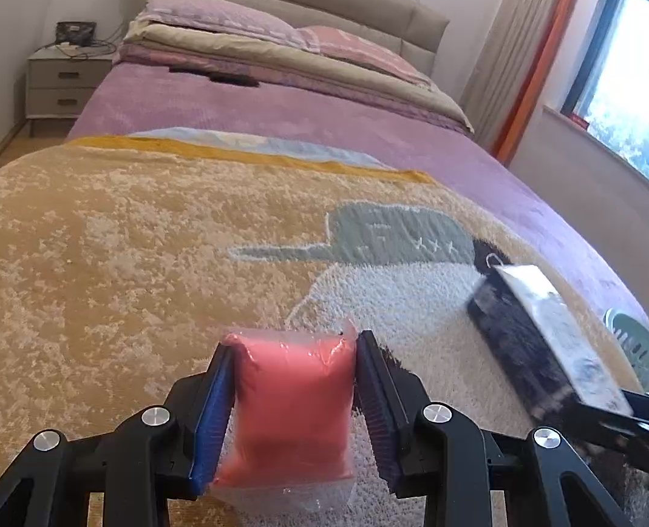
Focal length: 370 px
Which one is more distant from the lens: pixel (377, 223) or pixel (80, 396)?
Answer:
Pixel (377, 223), it's more distant.
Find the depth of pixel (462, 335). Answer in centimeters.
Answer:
I'd estimate 21.7 centimeters.
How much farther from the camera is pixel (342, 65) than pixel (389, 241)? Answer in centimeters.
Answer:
Pixel (342, 65) sits 114.7 centimeters further back.
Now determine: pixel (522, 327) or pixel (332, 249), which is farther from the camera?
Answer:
Farther: pixel (332, 249)
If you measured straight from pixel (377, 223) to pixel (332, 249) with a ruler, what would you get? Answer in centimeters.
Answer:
Around 5.5 centimeters.
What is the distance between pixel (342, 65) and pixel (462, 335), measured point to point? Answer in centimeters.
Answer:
roughly 147.6 centimeters
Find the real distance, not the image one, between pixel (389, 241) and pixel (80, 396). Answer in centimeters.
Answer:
Best guess: 21.4 centimeters.
